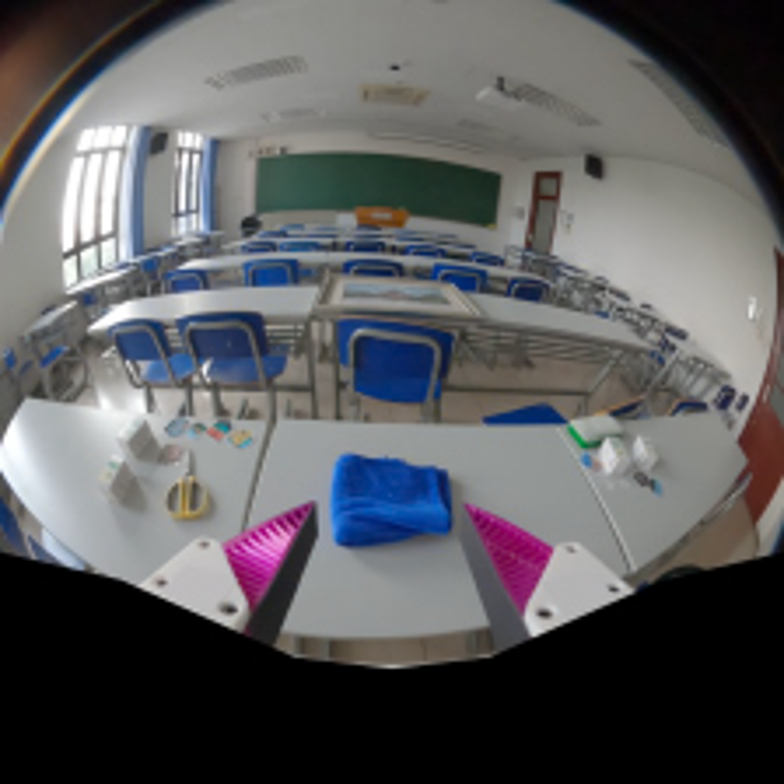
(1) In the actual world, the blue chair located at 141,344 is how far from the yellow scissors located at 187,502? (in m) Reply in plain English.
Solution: About 1.006 metres, straight-line.
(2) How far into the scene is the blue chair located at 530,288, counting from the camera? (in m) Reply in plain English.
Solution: Around 1.968 metres.
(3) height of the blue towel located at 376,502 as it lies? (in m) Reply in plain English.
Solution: I'd say 0.049 metres.
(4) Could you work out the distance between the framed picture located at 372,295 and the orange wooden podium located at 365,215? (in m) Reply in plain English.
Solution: Straight line: 4.658 metres.
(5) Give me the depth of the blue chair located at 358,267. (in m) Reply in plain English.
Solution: Maybe 1.733 metres.
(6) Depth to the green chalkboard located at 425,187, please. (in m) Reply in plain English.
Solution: I'd estimate 5.553 metres.
